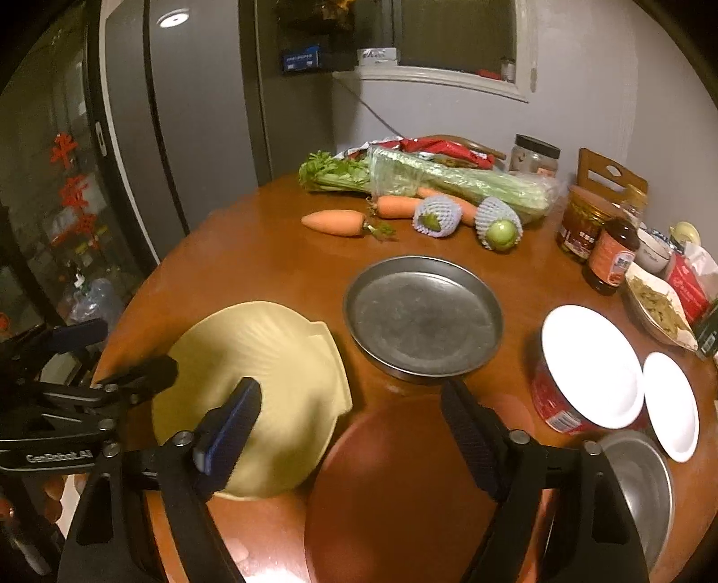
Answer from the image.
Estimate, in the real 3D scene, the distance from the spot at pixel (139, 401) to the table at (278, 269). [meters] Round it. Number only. 0.22
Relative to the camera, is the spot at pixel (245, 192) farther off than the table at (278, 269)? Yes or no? Yes
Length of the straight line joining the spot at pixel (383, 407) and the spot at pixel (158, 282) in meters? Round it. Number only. 0.31
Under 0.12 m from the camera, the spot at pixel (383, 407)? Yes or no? No
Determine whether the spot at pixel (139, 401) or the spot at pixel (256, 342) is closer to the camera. spot at pixel (139, 401)
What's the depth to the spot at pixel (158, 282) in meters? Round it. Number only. 0.29
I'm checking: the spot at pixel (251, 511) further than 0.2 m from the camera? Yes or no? No
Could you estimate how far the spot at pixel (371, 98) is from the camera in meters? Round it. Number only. 1.04
